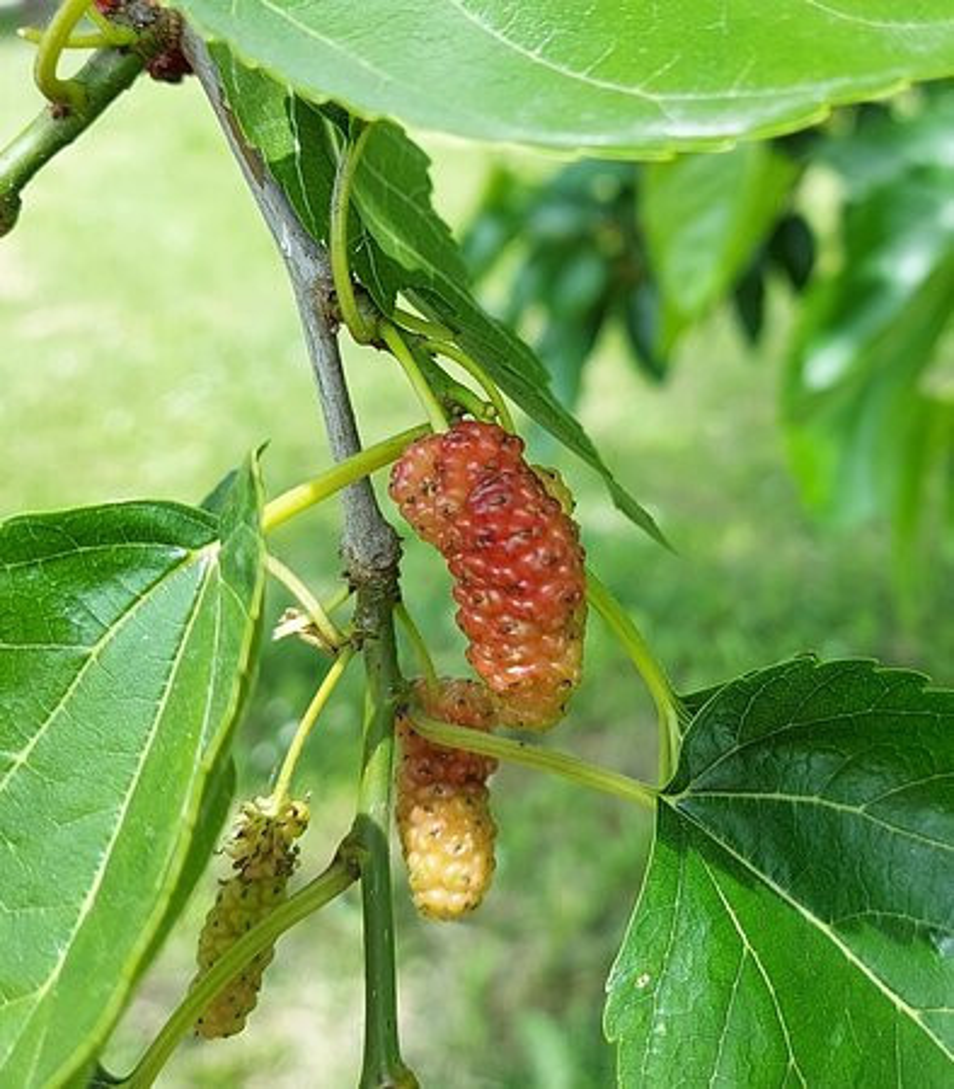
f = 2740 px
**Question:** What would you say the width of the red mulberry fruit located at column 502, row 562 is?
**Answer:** approximately 0.011m

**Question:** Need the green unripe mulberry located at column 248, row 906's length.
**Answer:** approximately 0.024m

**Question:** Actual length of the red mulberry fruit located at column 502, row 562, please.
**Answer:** approximately 0.027m

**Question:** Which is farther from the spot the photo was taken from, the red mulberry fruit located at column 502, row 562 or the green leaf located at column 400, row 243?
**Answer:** the green leaf

